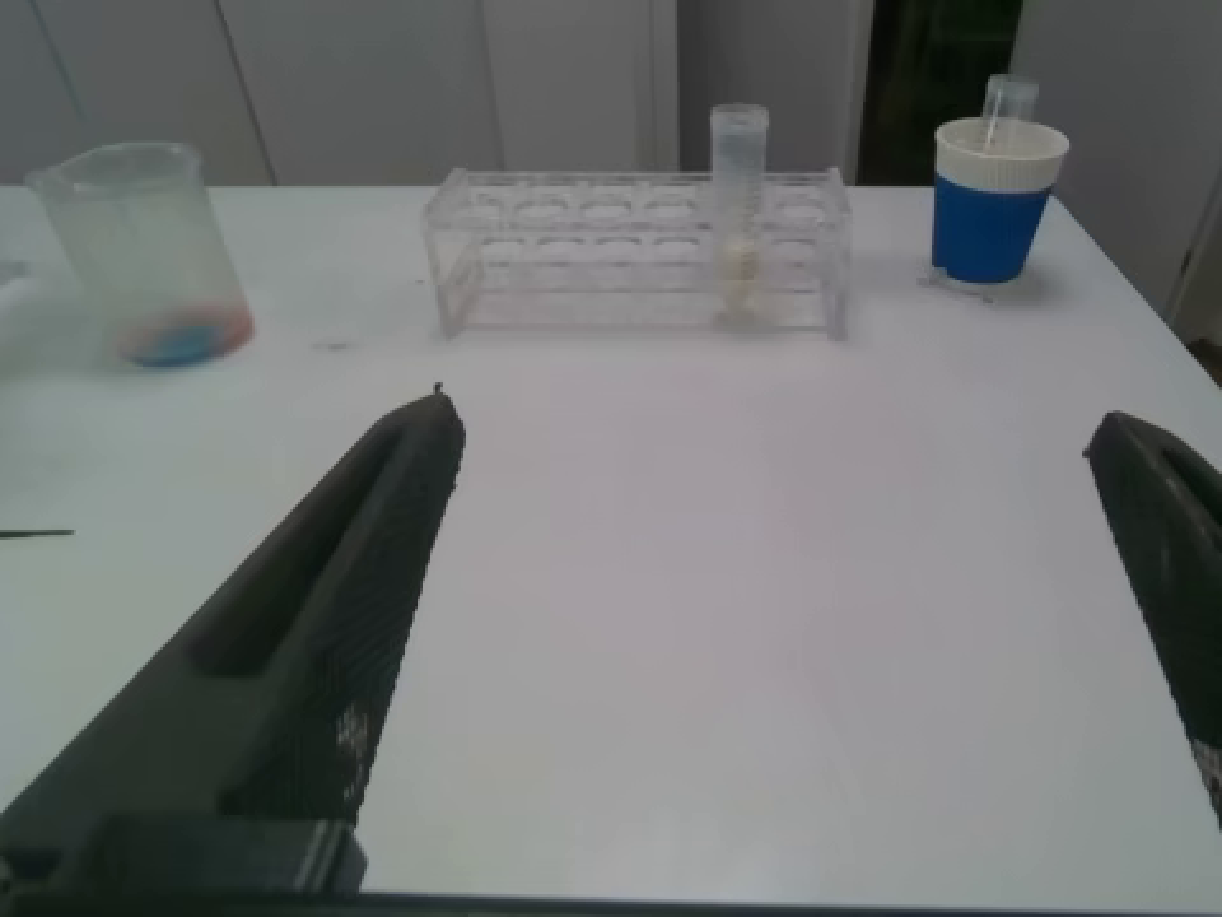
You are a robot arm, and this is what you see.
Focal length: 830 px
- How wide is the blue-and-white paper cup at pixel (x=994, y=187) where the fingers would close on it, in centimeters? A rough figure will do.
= 6
